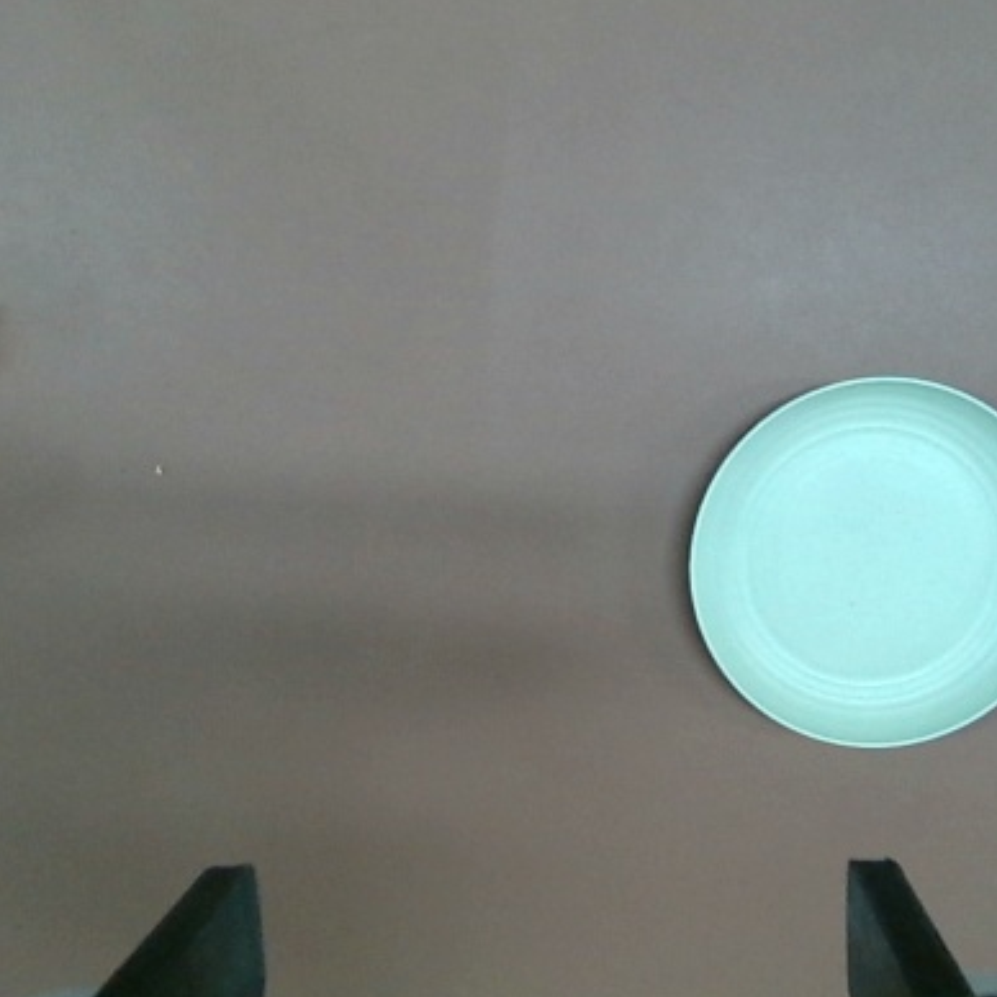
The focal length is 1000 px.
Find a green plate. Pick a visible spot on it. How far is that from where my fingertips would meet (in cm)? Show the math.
Where the fingertips would meet: pixel (554, 880), depth ≈ 16.4 cm
Green plate: pixel (880, 558), depth ≈ 61.2 cm
Forward = object depth - fingertip depth = 61.2 - 16.4 = 44.8 cm
Right of the fingertips ≈ 17.0 cm
Down from the fingertips ≈ -3.5 cm
Straight-line distance = √(forward² + right² + down²) = √(44.8² + 17.0² + (-3.5)²) = 48.0 cm
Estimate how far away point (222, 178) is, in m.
0.597
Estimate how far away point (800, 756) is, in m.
0.636
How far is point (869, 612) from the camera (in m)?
0.616
